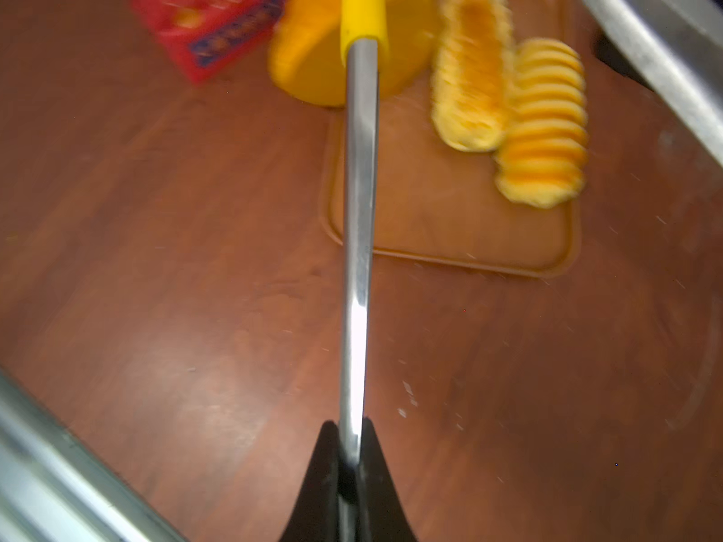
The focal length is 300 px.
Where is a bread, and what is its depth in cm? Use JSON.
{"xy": [471, 83], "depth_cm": 25.1}
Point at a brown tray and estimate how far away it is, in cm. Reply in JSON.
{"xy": [447, 219], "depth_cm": 27.5}
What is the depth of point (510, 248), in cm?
27.2
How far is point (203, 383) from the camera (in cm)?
24.3
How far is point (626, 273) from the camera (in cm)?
27.1
